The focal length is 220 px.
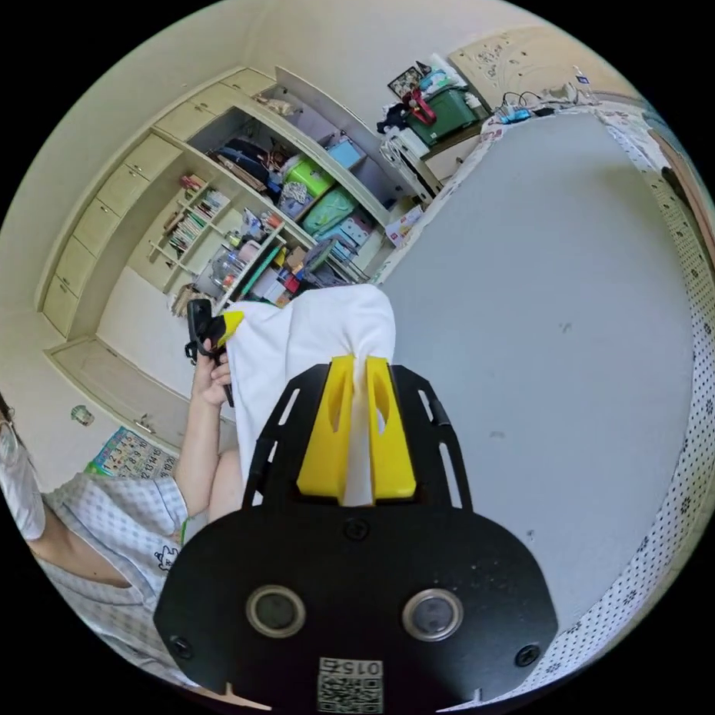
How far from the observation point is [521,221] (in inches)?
9.70

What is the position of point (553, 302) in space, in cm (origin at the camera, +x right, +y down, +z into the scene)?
(19.4, -5.7, 16.1)

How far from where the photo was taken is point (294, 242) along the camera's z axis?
2097 millimetres

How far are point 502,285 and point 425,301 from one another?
12.1 centimetres

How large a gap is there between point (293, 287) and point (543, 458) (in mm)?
2646

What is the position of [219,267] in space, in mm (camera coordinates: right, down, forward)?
(-1450, -961, 1940)

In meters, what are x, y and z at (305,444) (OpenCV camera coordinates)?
(-0.018, 0.030, 0.072)

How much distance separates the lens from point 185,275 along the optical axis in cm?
200.9

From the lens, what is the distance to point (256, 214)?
1985 millimetres

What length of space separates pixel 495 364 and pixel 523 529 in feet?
0.475

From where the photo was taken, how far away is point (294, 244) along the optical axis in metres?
2.120

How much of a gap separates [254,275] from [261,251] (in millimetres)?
243

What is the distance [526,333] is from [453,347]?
8.3 centimetres

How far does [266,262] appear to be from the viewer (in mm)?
1985

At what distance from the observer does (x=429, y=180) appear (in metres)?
1.478

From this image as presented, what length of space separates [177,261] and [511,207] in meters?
2.874

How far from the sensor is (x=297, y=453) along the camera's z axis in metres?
0.069

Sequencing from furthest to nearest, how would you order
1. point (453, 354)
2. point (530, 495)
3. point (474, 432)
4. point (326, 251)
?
point (326, 251), point (453, 354), point (474, 432), point (530, 495)

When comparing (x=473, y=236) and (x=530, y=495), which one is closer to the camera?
(x=530, y=495)

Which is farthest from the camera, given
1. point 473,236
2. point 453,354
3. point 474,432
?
point 473,236

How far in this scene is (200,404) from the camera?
1.174ft

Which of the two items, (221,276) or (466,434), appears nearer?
(466,434)

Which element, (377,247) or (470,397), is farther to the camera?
(377,247)
